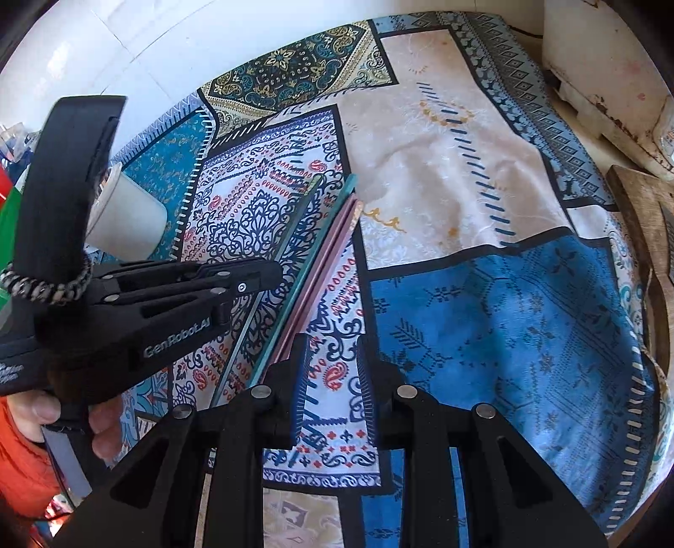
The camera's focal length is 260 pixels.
1. I want to know how far the green chopstick seen at 290,228 is from the camera. In centimetres, please. Just the number.
18.9
2. If you measured straight from the white cup seen at 130,219 to the green chopstick seen at 290,228 with a ruler, what would you get (centimetres)? Just the number.
18.0
3. How far away from the viewer does the white cup seen at 130,219 sit (centimetres)? Just the number.
20.6
4. Tell me the distance from the viewpoint to the pink chopsticks seen at 338,245. In centimetres, please. Just the number.
16.9
5. For this image, is the point at 170,315 less than 20 centimetres away from the camera?
yes
6. Depth-wise, how much farther is the point at 495,128 than the point at 441,415 (centimetres)? Just the number.
10.2
7. How far does the point at 174,190 sit from the pink chopsticks seen at 338,245 (centimetres)? Just the number.
24.7
8. How far into the scene is the point at 527,259, counting from the camera (centimetres)? Just the number.
12.9
